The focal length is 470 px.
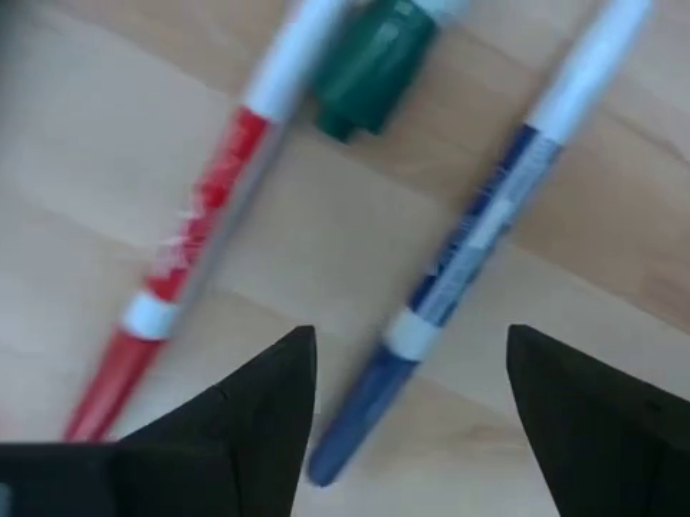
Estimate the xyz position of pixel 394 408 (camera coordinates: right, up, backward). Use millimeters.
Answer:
(14, -42, -128)

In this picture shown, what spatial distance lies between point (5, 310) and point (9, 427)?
3.9 cm

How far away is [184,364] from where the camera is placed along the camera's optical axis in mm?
129

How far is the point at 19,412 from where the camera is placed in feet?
0.454

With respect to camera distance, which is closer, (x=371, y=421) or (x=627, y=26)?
(x=627, y=26)

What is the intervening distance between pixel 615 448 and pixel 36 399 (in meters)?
0.147

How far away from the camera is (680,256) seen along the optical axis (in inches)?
4.28

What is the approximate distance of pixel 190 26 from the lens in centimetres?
10.1

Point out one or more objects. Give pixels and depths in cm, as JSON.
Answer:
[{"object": "red marker", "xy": [187, 273], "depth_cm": 11.1}, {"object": "blue marker", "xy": [482, 244], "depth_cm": 10.3}]

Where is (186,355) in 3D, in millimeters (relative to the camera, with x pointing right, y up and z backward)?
(-43, -26, -128)

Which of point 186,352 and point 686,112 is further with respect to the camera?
point 186,352

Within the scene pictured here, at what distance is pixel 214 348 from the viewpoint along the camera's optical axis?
0.414 feet

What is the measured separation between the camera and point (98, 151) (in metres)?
0.112

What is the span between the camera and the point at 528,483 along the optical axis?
13.3cm

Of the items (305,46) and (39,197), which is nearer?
(305,46)

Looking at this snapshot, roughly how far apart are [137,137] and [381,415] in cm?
9.1

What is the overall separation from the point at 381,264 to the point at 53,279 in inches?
3.34

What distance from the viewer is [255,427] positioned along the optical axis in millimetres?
66
